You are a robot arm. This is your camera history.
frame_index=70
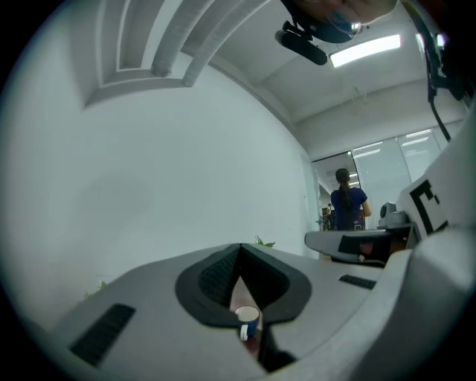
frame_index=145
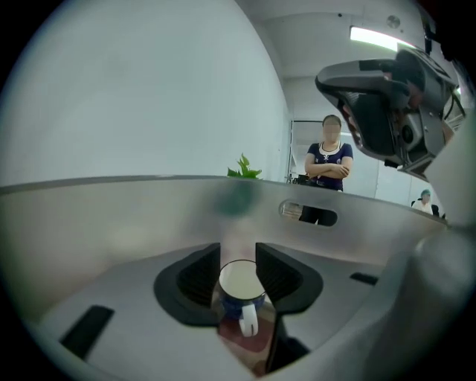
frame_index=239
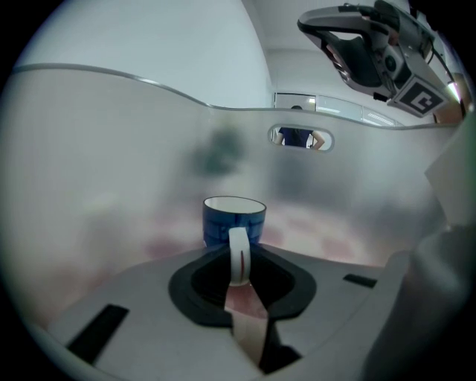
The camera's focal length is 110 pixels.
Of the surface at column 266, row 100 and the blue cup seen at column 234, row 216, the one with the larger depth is the surface at column 266, row 100.
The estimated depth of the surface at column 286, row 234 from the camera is 17.2 cm.
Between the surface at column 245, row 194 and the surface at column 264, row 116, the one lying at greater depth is the surface at column 245, row 194.
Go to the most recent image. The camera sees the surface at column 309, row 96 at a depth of 176.3 cm.
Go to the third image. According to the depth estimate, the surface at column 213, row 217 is 10.2 cm from the camera.
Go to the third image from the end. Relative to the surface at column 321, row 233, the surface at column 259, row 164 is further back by 77.0 cm.
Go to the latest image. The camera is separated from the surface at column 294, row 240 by 16.9 cm.
